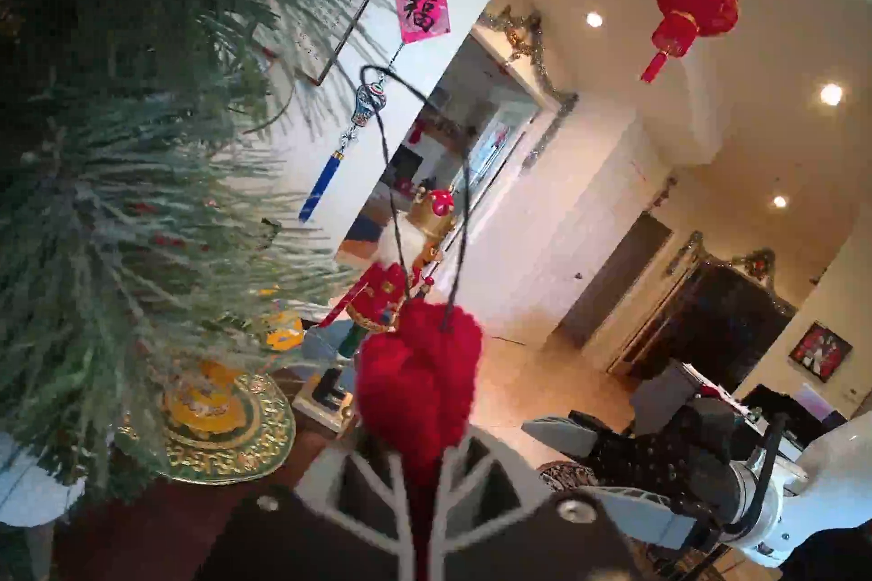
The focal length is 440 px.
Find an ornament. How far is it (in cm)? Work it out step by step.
Pixel: (417, 376)
Endpoints: (399, 453), (432, 304)
Size in the image = sqrt((432 - 399)**2 + (453 - 304)**2) = 153 px
True size ~ 3.7 cm
Distance from the camera = focal length * true size / size in the image = 440 * 3.7 / 153 = 10.6 cm
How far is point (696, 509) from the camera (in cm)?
25.7
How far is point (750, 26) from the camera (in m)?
2.042
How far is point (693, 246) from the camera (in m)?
4.808
